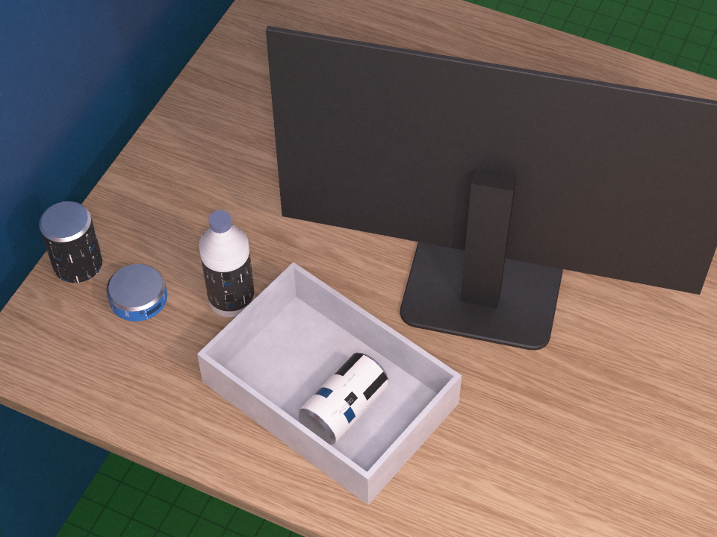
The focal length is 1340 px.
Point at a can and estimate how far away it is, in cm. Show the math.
Position in the image: (137, 292)
Edges: (108, 299), (165, 285)
Size in the image = sqrt((165 - 108)^2 + (299 - 285)^2) = 59 px
True size ≈ 8.4 cm
Depth = focal length * true size / size in the image = 1340 * 8.4 / 59 = 190.8 cm
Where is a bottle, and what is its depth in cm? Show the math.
Position in the image: (226, 265)
Edges: (202, 267), (250, 259)
Size in the image = sqrt((250 - 202)^2 + (267 - 259)^2) = 49 px
True size ≈ 6.7 cm
Depth = focal length * true size / size in the image = 1340 * 6.7 / 49 = 183.2 cm
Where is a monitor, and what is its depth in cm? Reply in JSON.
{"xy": [494, 177], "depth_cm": 173.3}
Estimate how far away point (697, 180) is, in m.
1.660
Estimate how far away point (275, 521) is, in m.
1.777
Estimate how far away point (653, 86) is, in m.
2.207
